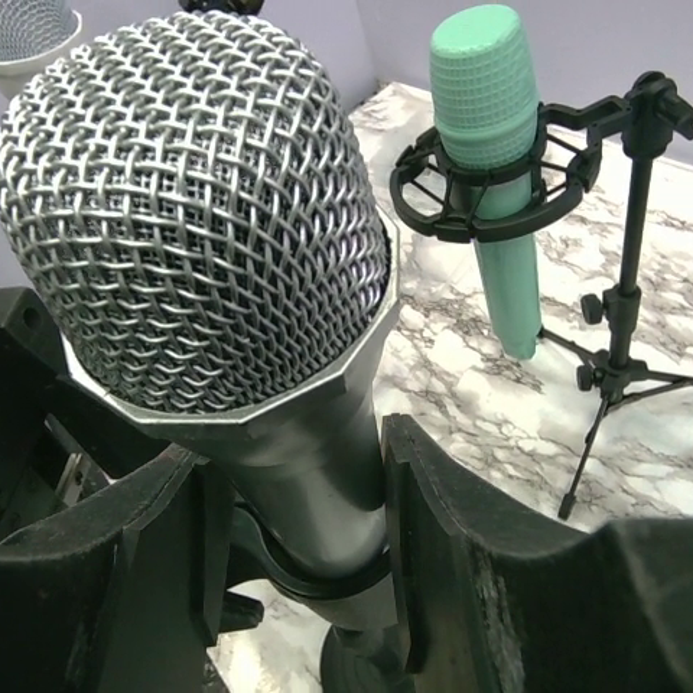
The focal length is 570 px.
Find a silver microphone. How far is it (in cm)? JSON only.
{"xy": [194, 227], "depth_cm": 6.7}
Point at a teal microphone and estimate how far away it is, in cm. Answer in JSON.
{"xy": [482, 80], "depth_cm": 22.4}
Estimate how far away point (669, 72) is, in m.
0.588
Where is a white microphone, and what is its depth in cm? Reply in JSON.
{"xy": [15, 36], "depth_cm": 22.5}
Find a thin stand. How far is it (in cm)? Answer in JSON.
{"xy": [663, 114], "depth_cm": 26.3}
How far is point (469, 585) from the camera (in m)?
0.053
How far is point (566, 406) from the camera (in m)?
0.514
